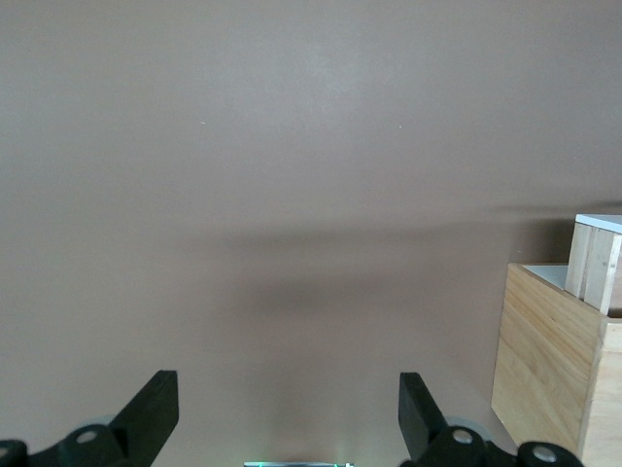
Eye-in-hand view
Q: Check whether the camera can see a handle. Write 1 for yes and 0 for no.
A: 0
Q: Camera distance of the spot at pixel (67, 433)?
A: Approximately 25.2 in.
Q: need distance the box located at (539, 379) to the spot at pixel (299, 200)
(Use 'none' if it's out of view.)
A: Estimated: 16.0 in.
